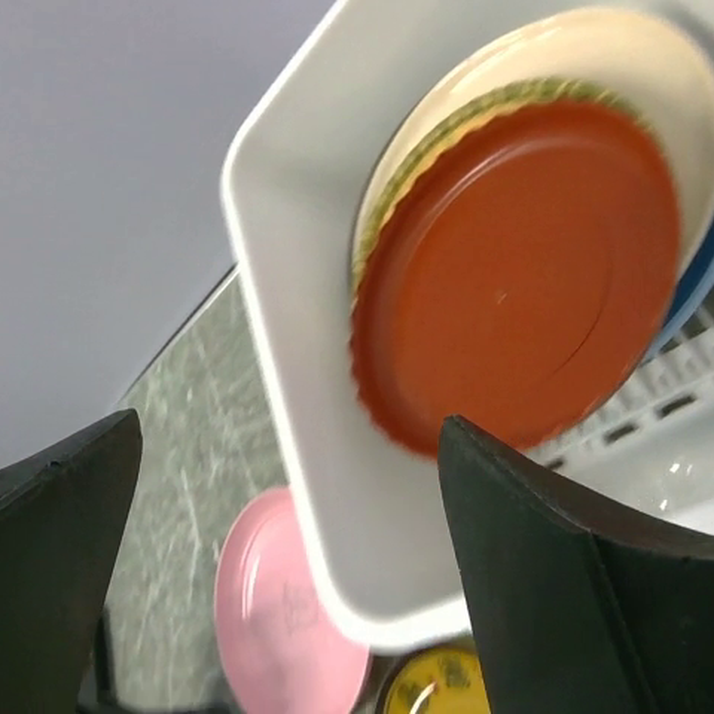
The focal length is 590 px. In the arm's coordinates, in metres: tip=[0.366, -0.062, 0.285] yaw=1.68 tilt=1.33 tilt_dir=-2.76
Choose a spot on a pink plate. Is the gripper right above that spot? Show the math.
Pink plate: pixel (289, 662)
Spot straight below the gripper: (658, 493)
Gap right in the picture ≈ -0.318 m
Gap up in the picture ≈ -0.120 m
Picture right, in the arm's axes = (cos(yaw), sin(yaw)) = (cos(1.68), sin(1.68)) = (-0.109, 0.994)
Picture up, in the arm's axes = (-sin(yaw), cos(yaw)) = (-0.994, -0.109)
Move = gap right * picture right + gap up * picture up = -0.318 * (-0.109, 0.994) + (-0.120) * (-0.994, -0.109) = (0.154, -0.303) m
Goal = tip + move = (0.366, -0.062) + (0.154, -0.303) = (0.520, -0.365) m
Distance to move = sqrt(0.154^2 + (-0.303)^2) = 0.340 m
Lined up (within 0.02 m)? 0.340 >= 0.02, so no
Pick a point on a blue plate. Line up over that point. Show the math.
Blue plate: pixel (705, 267)
Spot straight below the gripper: (658, 493)
Gap right in the picture ≈ 0.063 m
Gap up in the picture ≈ 0.080 m
Picture right, in the arm's axes = (cos(yaw), sin(yaw)) = (cos(1.68), sin(1.68)) = (-0.109, 0.994)
Picture up, in the arm's axes = (-sin(yaw), cos(yaw)) = (-0.994, -0.109)
Move = gap right * picture right + gap up * picture up = 0.063 * (-0.109, 0.994) + 0.080 * (-0.994, -0.109) = (-0.086, 0.054) m
Goal = tip + move = (0.366, -0.062) + (-0.086, 0.054) = (0.280, -0.008) m
Distance to move = sqrt((-0.086)^2 + 0.054^2) = 0.102 m
Lined up before moving (within 0.02 m)? 0.102 >= 0.02, so no
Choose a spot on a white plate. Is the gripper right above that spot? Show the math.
White plate: pixel (626, 51)
Spot straight below the gripper: (658, 493)
Gap right in the picture ≈ 0.056 m (measured in the arm's xy plane; from this camera angle, the point appears left of the landing spot)
Gap up in the picture ≈ 0.189 m
Picture right, in the arm's axes = (cos(yaw), sin(yaw)) = (cos(1.68), sin(1.68)) = (-0.109, 0.994)
Picture up, in the arm's axes = (-sin(yaw), cos(yaw)) = (-0.994, -0.109)
Move = gap right * picture right + gap up * picture up = 0.056 * (-0.109, 0.994) + 0.189 * (-0.994, -0.109) = (-0.194, 0.035) m
Goal = tip + move = (0.366, -0.062) + (-0.194, 0.035) = (0.172, -0.027) m
Distance to move = sqrt((-0.194)^2 + 0.035^2) = 0.197 m
Lined up (within 0.02 m)? 0.197 >= 0.02, so no
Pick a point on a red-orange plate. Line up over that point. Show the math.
Red-orange plate: pixel (513, 293)
Spot straight below the gripper: (658, 493)
Gap right in the picture ≈ -0.009 m
Gap up in the picture ≈ 0.084 m
Picture right, in the arm's axes = (cos(yaw), sin(yaw)) = (cos(1.68), sin(1.68)) = (-0.109, 0.994)
Picture up, in the arm's axes = (-sin(yaw), cos(yaw)) = (-0.994, -0.109)
Move = gap right * picture right + gap up * picture up = -0.009 * (-0.109, 0.994) + 0.084 * (-0.994, -0.109) = (-0.083, -0.018) m
Goal = tip + move = (0.366, -0.062) + (-0.083, -0.018) = (0.283, -0.080) m
Distance to move = sqrt((-0.083)^2 + (-0.018)^2) = 0.085 m
Lined up before moving (within 0.02 m)? 0.085 >= 0.02, so no
